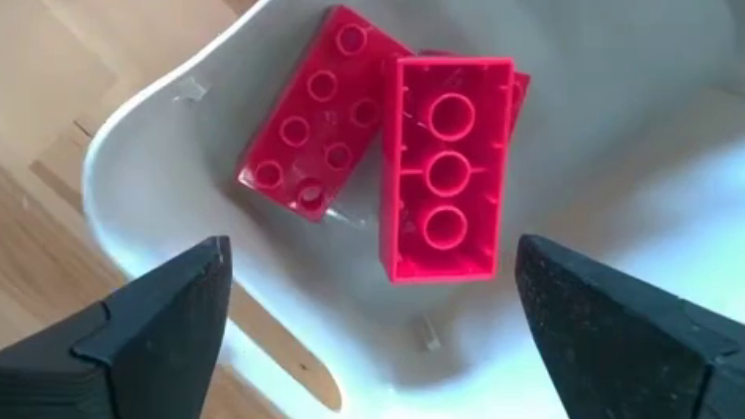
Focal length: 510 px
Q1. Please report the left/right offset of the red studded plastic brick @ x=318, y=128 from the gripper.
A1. left by 0.6 in

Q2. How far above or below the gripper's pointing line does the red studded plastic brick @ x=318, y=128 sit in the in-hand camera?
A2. up by 0.4 in

